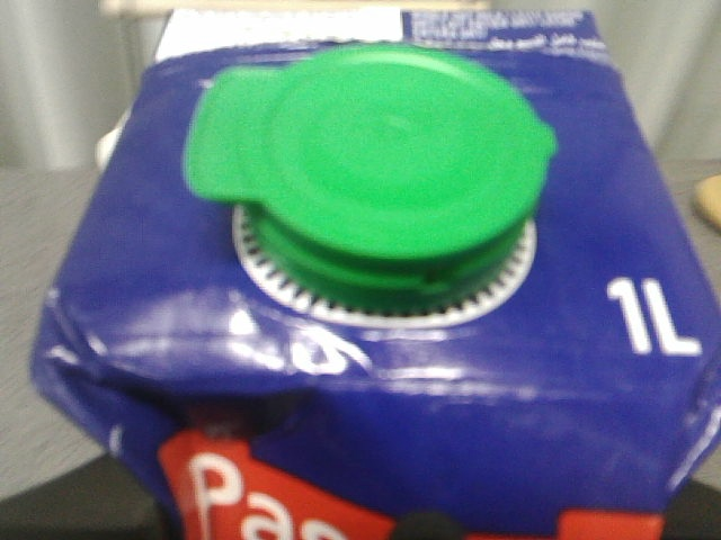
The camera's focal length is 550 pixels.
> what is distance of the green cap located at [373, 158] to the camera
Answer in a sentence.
The estimated depth of the green cap located at [373, 158] from the camera is 2.3 in.
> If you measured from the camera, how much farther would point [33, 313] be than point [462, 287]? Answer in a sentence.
Behind point [462, 287], at a greater camera distance, sits point [33, 313], by 13.2 in.
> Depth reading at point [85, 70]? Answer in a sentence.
From the lens, point [85, 70] is about 19.6 in away.
